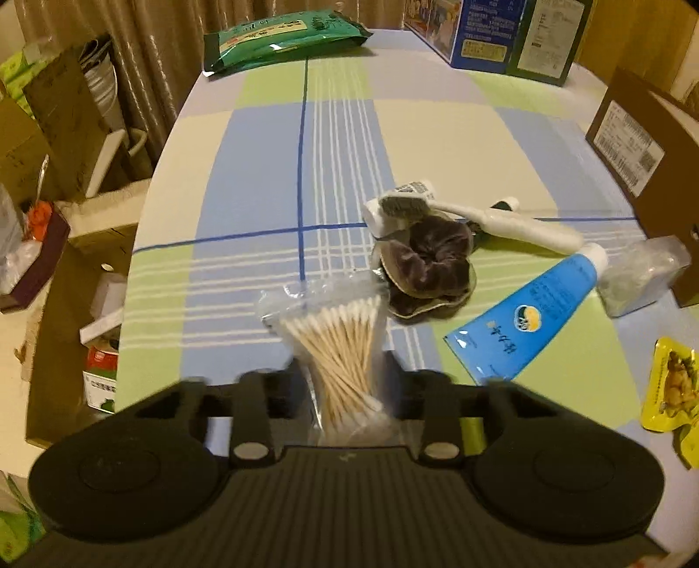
Q: Seen from the camera, which is farther off, the spot at pixel column 84, row 393 or the spot at pixel column 411, row 99?
A: spot at pixel column 84, row 393
Q: Seen from the camera, which is farther off, the spot at pixel column 250, row 380 or the spot at pixel column 593, row 214?
A: spot at pixel column 593, row 214
Q: Seen from the camera, which is farther off, the spot at pixel column 611, row 417 or the spot at pixel column 105, row 326?
A: spot at pixel column 105, row 326
Q: How far apart, point to point, are the spot at pixel column 593, row 214 and the spot at pixel column 84, row 393, in inches? No need to be exact. Digits only.
A: 28
Q: Distance of the spot at pixel column 468, row 252 from the lens, in inches? No need to be exact. Digits only.
A: 7
Q: Estimate the real-world distance between the spot at pixel column 468, row 252 and the spot at pixel column 105, row 326. (in inches) No need to be exact. Digits only.
A: 20
